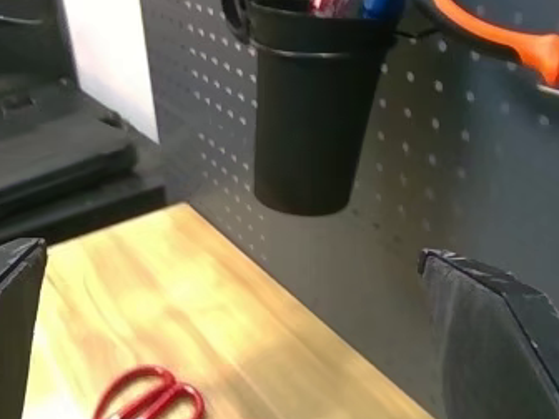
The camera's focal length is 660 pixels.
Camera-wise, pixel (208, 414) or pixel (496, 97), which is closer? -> pixel (496, 97)
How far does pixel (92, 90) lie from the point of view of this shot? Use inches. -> 62.6
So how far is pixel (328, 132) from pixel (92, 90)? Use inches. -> 52.4
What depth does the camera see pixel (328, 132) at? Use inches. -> 14.9
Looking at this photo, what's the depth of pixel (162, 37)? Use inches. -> 29.6
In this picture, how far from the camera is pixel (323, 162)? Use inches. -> 15.2
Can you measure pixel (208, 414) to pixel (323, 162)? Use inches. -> 10.0
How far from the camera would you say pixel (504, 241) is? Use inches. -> 16.3
